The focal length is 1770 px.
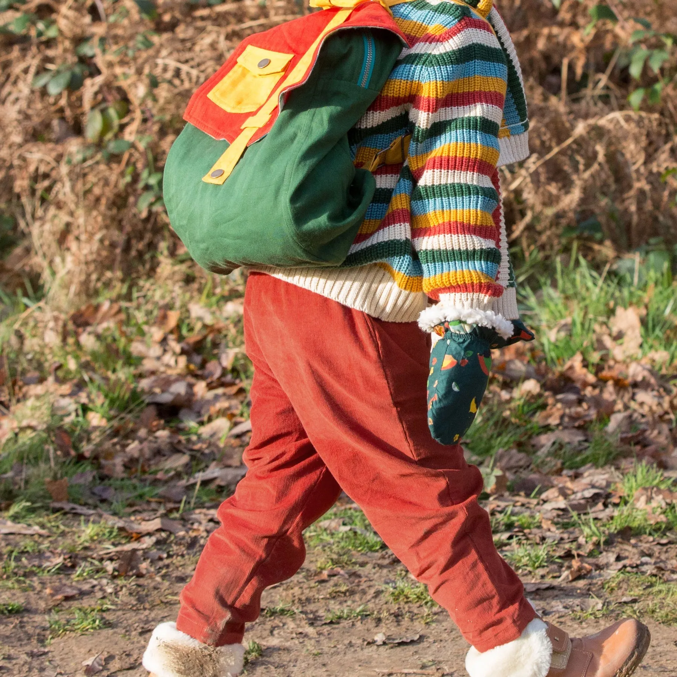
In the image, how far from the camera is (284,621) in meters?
5.31

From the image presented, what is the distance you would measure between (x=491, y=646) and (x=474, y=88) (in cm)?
119

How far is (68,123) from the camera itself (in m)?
11.4

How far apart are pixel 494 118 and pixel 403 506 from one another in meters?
0.87

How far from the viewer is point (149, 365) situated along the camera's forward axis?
29.5 feet

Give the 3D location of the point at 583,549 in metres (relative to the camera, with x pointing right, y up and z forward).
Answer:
(0.83, -0.71, 5.97)

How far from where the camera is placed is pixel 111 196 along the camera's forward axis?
10.6 m

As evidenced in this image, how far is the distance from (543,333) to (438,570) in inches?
208

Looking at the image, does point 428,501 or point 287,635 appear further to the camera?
point 287,635

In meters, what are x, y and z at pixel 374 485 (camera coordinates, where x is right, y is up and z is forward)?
(0.08, -0.32, 3.83)

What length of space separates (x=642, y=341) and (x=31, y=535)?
3592mm

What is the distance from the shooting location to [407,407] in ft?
12.2

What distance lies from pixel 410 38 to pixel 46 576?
112 inches

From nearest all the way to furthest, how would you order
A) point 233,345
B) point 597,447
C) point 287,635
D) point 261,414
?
point 261,414 < point 287,635 < point 597,447 < point 233,345

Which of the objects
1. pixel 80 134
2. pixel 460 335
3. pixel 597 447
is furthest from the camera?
pixel 80 134

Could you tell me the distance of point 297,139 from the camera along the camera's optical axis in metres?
3.37

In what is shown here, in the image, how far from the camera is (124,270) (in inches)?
429

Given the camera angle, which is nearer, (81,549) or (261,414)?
(261,414)

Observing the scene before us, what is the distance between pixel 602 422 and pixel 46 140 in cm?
493

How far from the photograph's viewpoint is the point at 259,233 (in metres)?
3.43

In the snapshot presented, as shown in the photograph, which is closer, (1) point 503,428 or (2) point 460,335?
(2) point 460,335

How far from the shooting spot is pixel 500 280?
3.84 m

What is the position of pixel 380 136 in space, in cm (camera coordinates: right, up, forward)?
(8, 41, 360)
